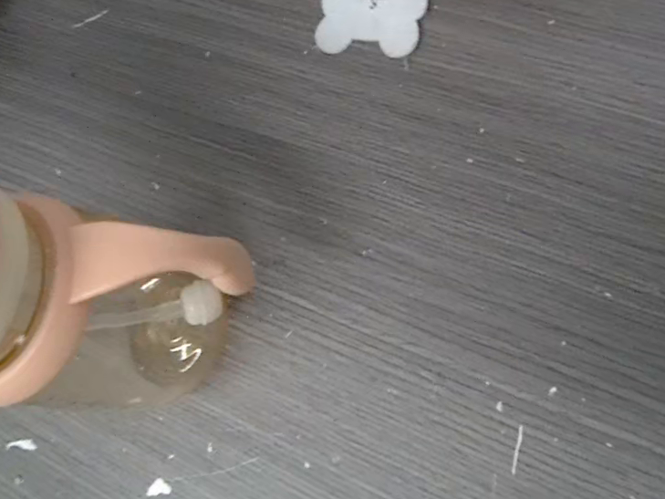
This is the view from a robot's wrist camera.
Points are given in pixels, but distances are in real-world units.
**Question:** how far between the spot at (336, 52) and the spot at (498, 166)
**Answer:** 10.0 cm

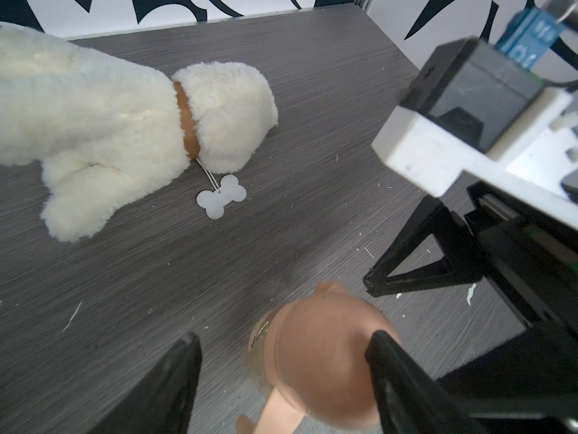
**Question:** how far between the spot at (73, 45) and the spot at (177, 397)
**Answer:** 26.2 cm

